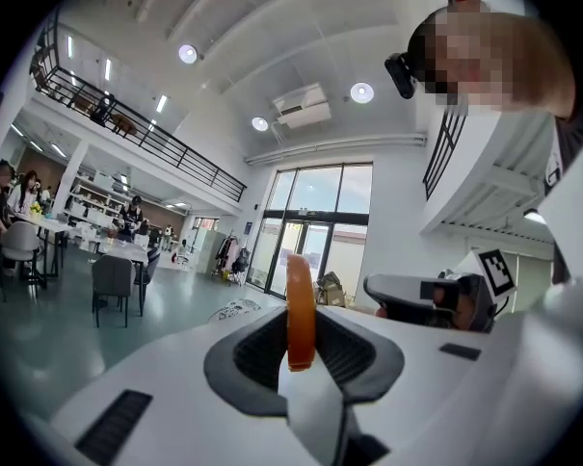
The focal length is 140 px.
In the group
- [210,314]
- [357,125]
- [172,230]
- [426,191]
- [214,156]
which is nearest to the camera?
[210,314]

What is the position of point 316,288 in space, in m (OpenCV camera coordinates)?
(0.528, 1.178, 2.929)

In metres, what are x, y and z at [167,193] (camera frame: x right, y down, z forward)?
(-5.085, -1.656, 4.826)

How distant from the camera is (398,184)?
2.91 meters

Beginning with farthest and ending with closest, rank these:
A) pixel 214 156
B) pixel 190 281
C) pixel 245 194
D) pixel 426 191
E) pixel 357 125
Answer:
pixel 245 194 → pixel 214 156 → pixel 357 125 → pixel 190 281 → pixel 426 191

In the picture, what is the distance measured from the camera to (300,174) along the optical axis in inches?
191.84

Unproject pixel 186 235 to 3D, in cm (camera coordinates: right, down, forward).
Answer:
(-573.5, 10.9, 698.2)

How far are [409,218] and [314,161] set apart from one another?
3231 millimetres

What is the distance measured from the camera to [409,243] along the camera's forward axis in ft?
8.19

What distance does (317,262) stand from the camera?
372.3cm

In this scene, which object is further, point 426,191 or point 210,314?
point 426,191

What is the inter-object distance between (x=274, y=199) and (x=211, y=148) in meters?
2.90

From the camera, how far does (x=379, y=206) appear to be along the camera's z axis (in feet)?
9.94

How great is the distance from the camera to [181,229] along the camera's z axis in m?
7.21

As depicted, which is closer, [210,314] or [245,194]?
[210,314]

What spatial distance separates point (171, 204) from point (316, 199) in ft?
21.45

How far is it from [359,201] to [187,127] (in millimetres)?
5728

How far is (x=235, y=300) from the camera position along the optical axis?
1.08 metres

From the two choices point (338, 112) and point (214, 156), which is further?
point (214, 156)

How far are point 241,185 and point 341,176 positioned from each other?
149.48 inches

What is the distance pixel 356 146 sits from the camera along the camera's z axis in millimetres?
3584

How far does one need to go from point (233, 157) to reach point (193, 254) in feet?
15.32

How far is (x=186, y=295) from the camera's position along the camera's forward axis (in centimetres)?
241.5
